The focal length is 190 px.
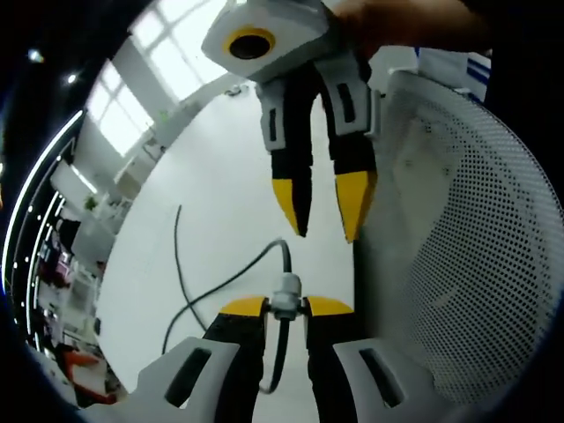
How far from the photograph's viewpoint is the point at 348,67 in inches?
3.11

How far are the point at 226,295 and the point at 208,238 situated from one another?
159 mm

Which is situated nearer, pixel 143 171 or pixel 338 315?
pixel 338 315

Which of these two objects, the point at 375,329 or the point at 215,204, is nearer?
the point at 375,329

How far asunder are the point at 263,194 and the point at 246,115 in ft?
2.013

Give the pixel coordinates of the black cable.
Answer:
[219,286]

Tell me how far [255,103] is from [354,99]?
3.247 ft

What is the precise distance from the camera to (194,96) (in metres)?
2.139

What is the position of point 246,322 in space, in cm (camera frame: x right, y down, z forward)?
(-1.8, 5.1, 7.5)

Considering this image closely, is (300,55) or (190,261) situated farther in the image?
(190,261)

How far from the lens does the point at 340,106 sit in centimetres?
9.1

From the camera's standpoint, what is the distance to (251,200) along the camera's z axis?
16.91 inches

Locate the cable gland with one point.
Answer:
(285, 295)

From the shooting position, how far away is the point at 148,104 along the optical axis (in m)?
2.065

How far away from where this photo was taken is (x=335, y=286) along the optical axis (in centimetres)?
25.2

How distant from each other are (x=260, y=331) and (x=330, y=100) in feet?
0.427

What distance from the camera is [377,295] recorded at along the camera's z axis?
0.724 feet

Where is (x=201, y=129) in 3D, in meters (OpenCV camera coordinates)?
(-0.536, -0.534, 1.029)

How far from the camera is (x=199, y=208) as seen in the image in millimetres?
505
